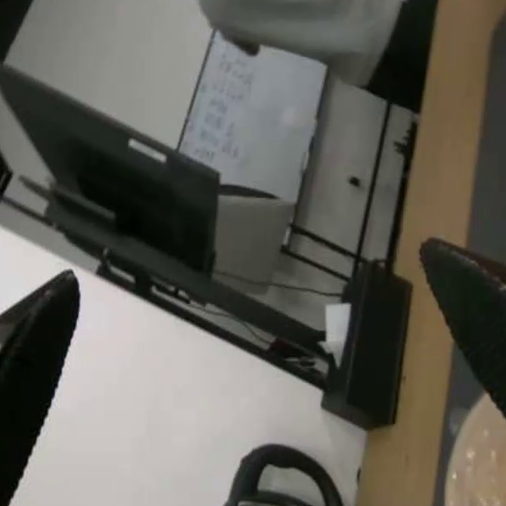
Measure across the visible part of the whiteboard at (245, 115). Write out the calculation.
True size: about 88.4 cm
Opposite edges: (192, 100), (312, 134)
Apparent size = sqrt((312 - 192)^2 + (134 - 100)^2) = 125 px
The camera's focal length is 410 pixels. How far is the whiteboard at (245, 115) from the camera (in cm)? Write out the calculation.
Distance from the camera = focal length * true size / apparent size = 410 * 88.4 / 125 = 290.0 cm
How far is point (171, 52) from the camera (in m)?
3.178
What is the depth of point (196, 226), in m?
0.944
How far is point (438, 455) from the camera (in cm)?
53.6
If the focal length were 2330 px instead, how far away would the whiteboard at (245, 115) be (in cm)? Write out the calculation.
Distance from the camera = focal length * true size / apparent size = 2330 * 88.4 / 125 = 1647.8 cm
